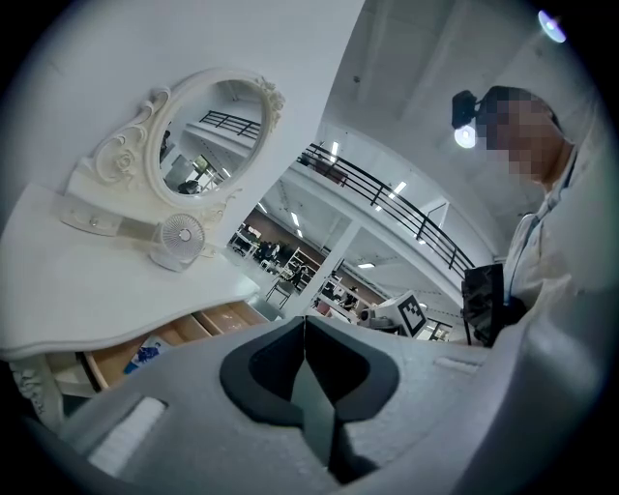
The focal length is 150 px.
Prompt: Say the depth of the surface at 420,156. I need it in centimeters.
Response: It's about 307.9 centimeters away.

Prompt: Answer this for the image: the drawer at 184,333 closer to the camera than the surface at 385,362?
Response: No

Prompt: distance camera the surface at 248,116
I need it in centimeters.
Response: 365.8 centimeters.

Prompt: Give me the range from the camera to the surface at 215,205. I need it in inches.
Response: 26.7 inches.

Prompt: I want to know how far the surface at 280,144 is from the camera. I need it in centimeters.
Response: The surface at 280,144 sits about 80.7 centimeters away.

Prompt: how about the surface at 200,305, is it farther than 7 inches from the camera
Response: Yes

